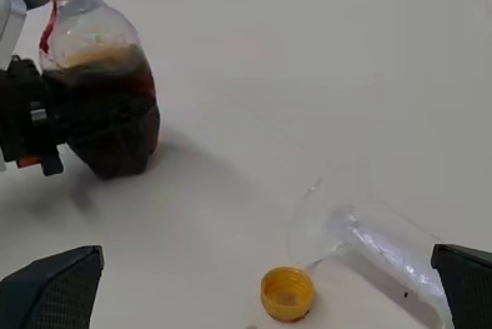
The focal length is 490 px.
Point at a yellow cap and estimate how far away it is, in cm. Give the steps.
Location: (287, 288)
Edge pixels: (287, 268), (287, 322)
Span in the image = 322 - 268 = 54 px
Real span ~ 3.0 cm
Depth = focal length * real span / span in the image = 490 * 3.0 / 54 = 27.2 cm
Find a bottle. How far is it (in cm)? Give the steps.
Location: (95, 69)
Edge pixels: (45, 78), (141, 50)
Span in the image = sqrt((141 - 45)**2 + (78 - 50)**2) = 100 px
Real span ~ 6.5 cm
Depth = focal length * real span / span in the image = 490 * 6.5 / 100 = 31.9 cm
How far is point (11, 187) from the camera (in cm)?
37.3
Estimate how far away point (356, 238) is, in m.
0.310
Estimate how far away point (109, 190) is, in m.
0.363
